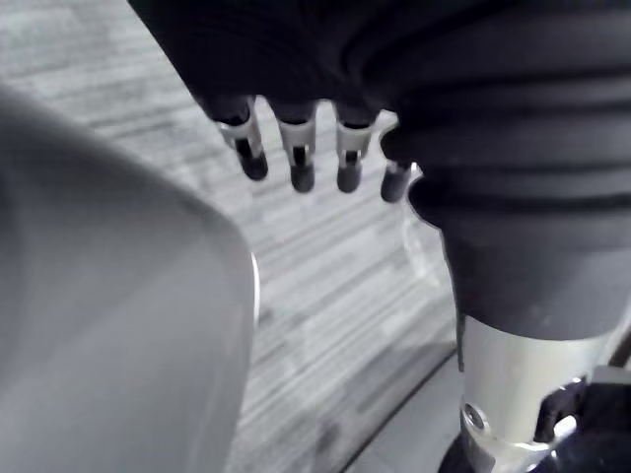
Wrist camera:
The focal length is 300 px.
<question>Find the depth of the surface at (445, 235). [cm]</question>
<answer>approximately 5.9 centimetres</answer>
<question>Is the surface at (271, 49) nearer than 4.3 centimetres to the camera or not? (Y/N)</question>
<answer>N</answer>
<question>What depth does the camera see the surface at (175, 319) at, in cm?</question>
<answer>approximately 14.0 centimetres</answer>
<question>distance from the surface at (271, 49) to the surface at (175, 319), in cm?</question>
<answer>approximately 12.3 centimetres</answer>
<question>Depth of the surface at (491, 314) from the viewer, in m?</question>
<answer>approximately 0.068 metres</answer>
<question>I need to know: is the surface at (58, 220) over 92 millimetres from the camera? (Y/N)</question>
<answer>Y</answer>
